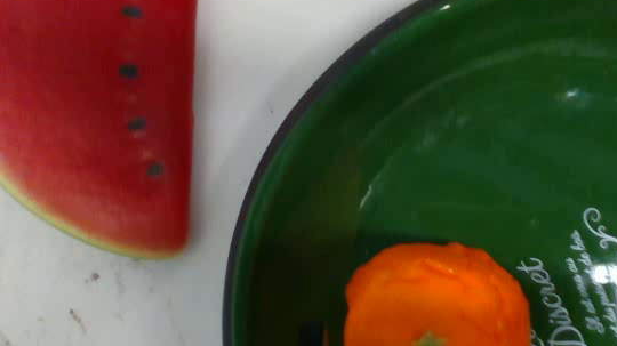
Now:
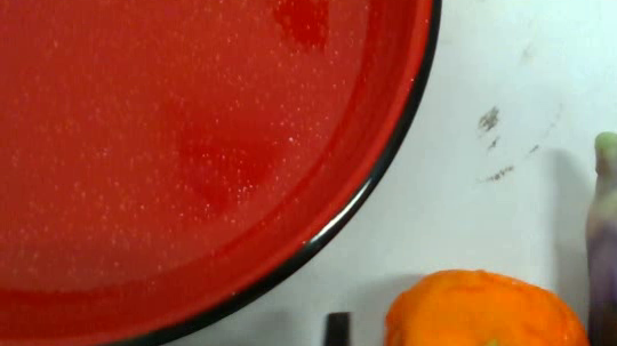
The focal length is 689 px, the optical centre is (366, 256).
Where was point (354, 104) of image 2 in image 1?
out of view
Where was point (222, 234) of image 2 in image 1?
out of view
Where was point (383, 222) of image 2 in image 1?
out of view
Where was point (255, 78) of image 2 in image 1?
out of view
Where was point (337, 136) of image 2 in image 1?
out of view
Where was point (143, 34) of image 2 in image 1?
out of view
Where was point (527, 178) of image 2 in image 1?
out of view
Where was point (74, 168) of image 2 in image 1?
out of view
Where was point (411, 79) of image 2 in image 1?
out of view
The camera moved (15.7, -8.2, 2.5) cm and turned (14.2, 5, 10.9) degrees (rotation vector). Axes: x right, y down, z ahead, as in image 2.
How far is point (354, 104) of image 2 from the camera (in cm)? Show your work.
In image 1: out of view, so can't triangulate
Depth ≈ 23.2 cm
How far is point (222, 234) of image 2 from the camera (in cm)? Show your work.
In image 1: out of view, so can't triangulate
Depth ≈ 22.9 cm
